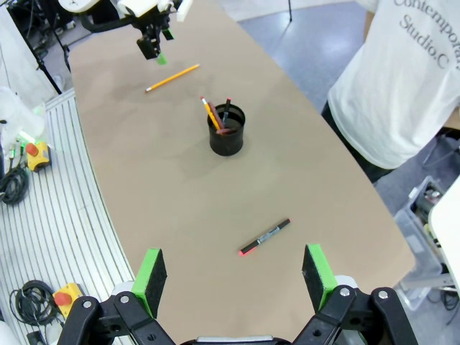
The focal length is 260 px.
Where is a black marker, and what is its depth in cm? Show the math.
Position in the image: (264, 237)
Edges: (240, 254), (289, 219)
Span in the image = sqrt((289 - 240)^2 + (254 - 219)^2) = 60 px
Real span: about 13.0 cm
Distance from the camera = focal length * real span / span in the image = 260 * 13.0 / 60 = 56.3 cm
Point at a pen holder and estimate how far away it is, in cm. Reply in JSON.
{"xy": [226, 136], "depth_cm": 54.4}
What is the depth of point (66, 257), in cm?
65.7
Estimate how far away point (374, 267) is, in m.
0.523
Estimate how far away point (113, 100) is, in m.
0.691
